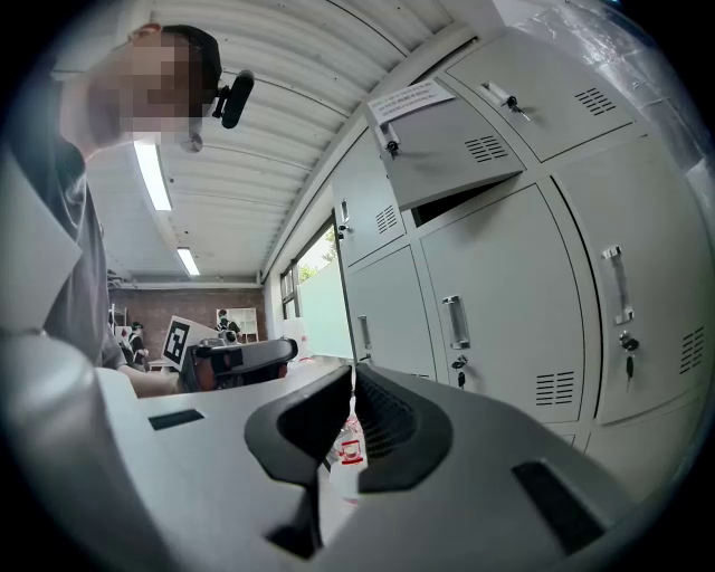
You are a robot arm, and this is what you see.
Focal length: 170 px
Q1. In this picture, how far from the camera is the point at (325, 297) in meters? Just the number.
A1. 2.30

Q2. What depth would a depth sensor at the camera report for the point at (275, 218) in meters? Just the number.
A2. 2.40

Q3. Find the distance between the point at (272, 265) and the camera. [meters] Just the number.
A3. 3.60

